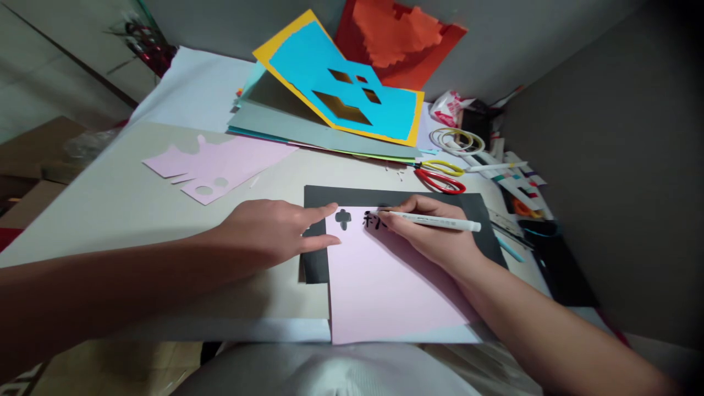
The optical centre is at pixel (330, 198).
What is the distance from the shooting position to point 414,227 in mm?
184

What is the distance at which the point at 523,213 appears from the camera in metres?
0.313

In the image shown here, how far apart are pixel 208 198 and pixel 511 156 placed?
1.962ft

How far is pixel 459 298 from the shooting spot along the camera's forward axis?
0.690ft

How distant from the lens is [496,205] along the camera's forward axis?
0.308 metres

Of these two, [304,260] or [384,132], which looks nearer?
[304,260]

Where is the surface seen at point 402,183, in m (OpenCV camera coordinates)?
(0.118, -0.032, 0.281)

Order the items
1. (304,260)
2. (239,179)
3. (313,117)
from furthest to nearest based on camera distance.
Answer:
(313,117)
(239,179)
(304,260)

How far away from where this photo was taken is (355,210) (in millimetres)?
238

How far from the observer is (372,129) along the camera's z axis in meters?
0.300

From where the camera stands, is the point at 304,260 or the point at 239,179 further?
the point at 239,179

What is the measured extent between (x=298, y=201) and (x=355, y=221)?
0.275ft

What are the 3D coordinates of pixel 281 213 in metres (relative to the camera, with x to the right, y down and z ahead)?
(-0.044, 0.018, 0.150)

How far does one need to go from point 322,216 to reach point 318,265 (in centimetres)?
7.4

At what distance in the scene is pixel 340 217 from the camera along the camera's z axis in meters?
0.230

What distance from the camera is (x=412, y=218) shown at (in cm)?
19.2

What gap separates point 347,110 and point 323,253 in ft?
1.035

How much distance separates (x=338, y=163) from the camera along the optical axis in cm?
26.8

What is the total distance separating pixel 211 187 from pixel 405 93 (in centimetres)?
43.1

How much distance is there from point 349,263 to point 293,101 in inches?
13.98

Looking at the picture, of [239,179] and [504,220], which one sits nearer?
[239,179]

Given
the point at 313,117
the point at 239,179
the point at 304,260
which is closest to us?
the point at 304,260

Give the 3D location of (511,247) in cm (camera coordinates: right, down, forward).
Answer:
(27.5, 9.9, 26.1)
